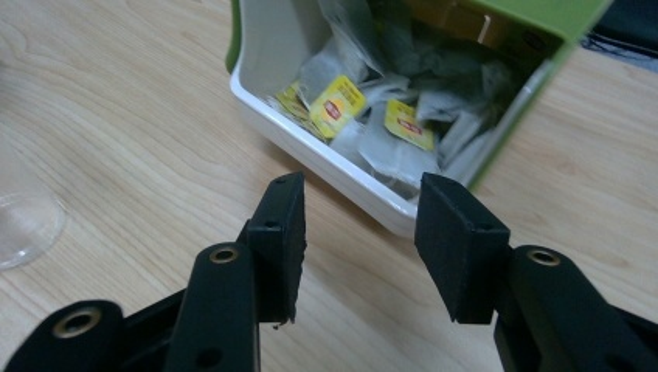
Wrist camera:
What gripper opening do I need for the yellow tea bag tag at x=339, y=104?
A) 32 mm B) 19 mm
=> A
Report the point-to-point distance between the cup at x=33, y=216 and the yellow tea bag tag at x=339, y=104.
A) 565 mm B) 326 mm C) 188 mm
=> C
